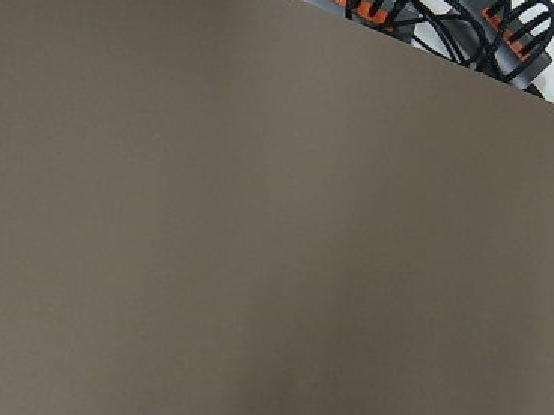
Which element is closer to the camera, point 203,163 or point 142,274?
point 142,274

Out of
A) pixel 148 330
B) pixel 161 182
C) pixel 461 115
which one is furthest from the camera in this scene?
pixel 461 115

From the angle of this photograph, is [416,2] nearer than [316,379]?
No

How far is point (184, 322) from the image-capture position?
41.7 centimetres

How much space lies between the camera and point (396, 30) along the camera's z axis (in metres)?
0.58

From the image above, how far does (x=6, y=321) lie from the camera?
39.4 cm

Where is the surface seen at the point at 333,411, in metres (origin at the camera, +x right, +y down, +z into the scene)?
(0.034, 0.122, 0.422)

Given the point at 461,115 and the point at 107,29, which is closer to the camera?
the point at 107,29

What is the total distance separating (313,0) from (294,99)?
0.13m

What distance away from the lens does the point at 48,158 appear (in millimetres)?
428

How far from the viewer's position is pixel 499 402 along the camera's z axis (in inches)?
17.79

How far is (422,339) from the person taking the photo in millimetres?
453

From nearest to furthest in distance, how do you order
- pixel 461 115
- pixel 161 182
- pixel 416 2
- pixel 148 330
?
pixel 148 330 < pixel 161 182 < pixel 461 115 < pixel 416 2

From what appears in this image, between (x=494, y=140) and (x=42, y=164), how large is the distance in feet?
1.04

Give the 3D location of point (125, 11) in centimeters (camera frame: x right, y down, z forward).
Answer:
(-10.1, -13.2, 47.3)

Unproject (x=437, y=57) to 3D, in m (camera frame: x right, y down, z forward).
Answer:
(0.124, -0.116, 0.530)

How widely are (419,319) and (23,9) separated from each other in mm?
323

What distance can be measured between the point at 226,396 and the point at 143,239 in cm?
10.4

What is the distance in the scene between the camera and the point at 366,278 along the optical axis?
0.46 meters

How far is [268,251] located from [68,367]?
133mm

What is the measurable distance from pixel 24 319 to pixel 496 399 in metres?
0.29

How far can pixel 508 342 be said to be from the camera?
1.536 ft

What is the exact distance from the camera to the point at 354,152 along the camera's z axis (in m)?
0.48
